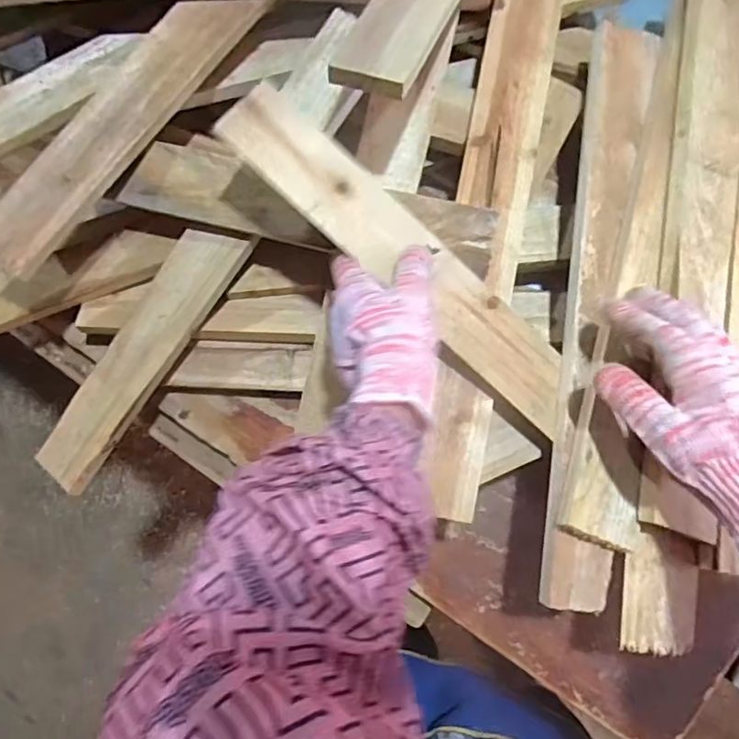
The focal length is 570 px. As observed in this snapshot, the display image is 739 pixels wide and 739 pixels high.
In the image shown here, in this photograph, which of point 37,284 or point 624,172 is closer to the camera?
point 624,172

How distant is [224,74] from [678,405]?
18.77 inches

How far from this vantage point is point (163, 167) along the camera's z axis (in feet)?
1.670

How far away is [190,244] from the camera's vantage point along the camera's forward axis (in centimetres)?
52.0

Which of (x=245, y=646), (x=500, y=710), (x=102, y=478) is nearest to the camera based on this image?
(x=245, y=646)

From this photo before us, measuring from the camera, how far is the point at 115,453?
49.03 inches

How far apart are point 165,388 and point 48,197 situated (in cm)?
19.8

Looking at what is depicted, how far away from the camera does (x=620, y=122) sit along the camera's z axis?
1.651ft

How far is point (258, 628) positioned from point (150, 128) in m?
0.433

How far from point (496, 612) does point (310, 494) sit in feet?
0.999

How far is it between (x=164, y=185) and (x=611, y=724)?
62.4cm

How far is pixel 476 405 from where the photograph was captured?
1.509 feet

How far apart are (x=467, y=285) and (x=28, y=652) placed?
125.2 cm

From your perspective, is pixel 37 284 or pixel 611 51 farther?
pixel 37 284

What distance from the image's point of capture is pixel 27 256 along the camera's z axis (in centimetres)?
46.7

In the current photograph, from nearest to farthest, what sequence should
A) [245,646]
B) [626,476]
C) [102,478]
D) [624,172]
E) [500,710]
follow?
[245,646] < [626,476] < [624,172] < [500,710] < [102,478]

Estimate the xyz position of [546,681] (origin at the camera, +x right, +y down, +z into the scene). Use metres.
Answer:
(0.159, 0.281, 0.508)

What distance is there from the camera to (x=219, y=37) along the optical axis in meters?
0.517

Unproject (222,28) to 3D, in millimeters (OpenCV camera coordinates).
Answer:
(-132, -306, 518)

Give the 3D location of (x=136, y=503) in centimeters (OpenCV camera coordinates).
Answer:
(-52.1, 30.0, 123.5)

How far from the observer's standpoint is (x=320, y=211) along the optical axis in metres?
0.429

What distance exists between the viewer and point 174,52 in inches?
20.02
